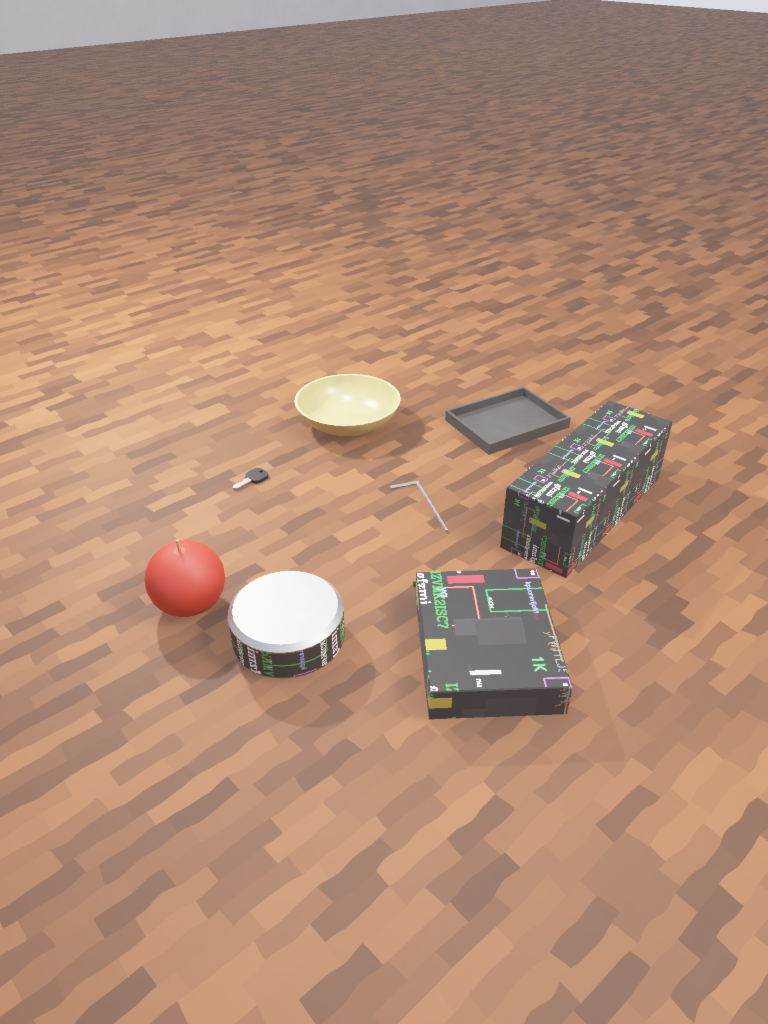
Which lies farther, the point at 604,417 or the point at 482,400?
the point at 482,400

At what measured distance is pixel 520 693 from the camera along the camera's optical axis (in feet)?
1.735

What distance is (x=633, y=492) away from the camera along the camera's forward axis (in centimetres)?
71.7

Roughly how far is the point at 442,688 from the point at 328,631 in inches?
3.65

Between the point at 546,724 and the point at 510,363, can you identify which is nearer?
the point at 546,724

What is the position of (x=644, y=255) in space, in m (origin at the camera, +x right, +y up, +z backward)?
(0.418, 0.412, -1.270)

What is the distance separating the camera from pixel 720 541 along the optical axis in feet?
2.275

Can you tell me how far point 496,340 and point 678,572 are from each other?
0.462m

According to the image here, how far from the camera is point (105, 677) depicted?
573 millimetres

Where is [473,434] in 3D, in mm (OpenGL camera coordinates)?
(93, 80, -819)

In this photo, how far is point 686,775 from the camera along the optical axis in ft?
1.660

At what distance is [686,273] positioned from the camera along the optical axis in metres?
1.206

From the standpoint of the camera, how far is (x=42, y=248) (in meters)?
1.310

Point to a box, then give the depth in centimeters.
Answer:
(489,645), 55.7 centimeters

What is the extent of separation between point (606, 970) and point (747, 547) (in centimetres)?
39.8

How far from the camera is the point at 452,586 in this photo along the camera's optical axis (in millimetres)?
606

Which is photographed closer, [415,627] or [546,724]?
[546,724]

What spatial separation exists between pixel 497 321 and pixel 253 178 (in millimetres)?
843

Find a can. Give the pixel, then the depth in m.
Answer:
(286, 624), 0.566 m
